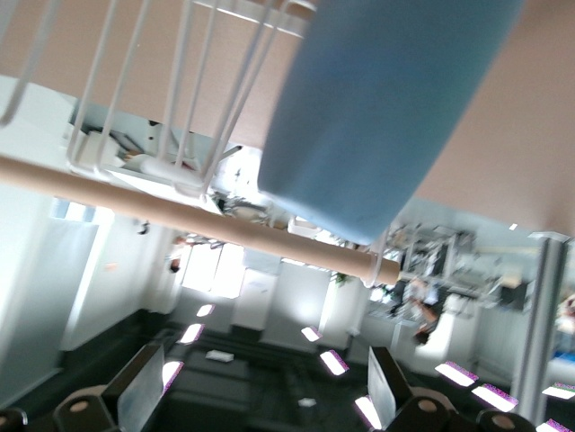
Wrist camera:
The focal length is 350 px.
> How far does the wooden dowel at [180, 212] lie from the point of view of this shot?
a) 118 centimetres
b) 62 centimetres
c) 33 centimetres
d) 17 centimetres
d
> If I drew a straight line from the wooden dowel at [180, 212] to the cup at [386, 108], how long would it be?
a) 5 centimetres
b) 7 centimetres
c) 11 centimetres
c
> Does the cup at [386, 108] sit beyond the 23 centimetres mark from the camera?
a) No
b) Yes
a
> Is the point at [469, 96] located more distant from the camera compared to the point at [72, 185]?
a) Yes
b) No
b
> Compute the depth of the point at [316, 61] in camera coordinates.
a) 14 centimetres
b) 7 centimetres
c) 3 centimetres
a
> Give me the depth of the point at [518, 138].
a) 13 centimetres
b) 21 centimetres
c) 34 centimetres
c
> Which has more distance from the camera: the point at [399, 387] or the point at [490, 175]?
a) the point at [490, 175]
b) the point at [399, 387]
a
